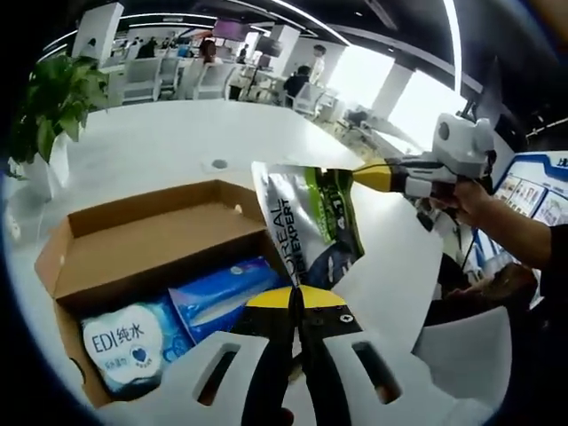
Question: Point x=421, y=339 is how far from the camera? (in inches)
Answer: 9.9 in

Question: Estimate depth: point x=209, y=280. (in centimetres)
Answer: 17.9 cm

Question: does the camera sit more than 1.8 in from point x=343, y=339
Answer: yes

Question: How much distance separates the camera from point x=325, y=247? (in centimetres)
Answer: 15.1 cm

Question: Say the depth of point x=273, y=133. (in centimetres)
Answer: 68.7 cm

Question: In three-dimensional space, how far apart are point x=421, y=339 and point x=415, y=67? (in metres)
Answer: 5.536 m

